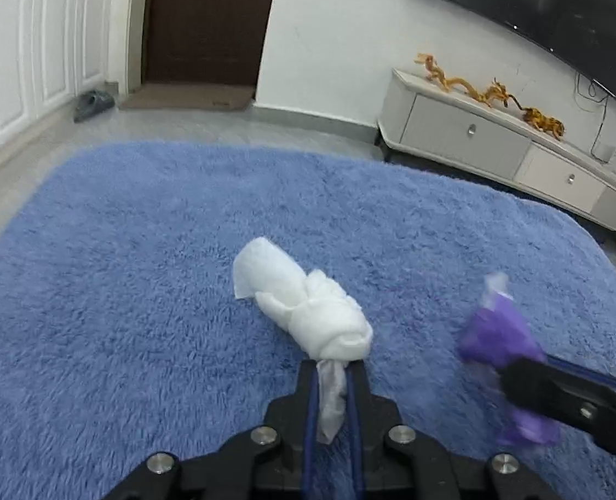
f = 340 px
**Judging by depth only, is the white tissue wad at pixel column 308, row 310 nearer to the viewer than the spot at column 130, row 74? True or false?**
true

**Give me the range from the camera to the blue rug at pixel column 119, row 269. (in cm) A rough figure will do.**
17

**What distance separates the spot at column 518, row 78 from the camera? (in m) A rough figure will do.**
1.26

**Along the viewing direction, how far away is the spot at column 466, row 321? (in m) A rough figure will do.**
0.18

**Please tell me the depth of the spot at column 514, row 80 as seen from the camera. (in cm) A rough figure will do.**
127

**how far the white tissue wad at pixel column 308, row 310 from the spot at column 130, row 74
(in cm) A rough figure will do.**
244

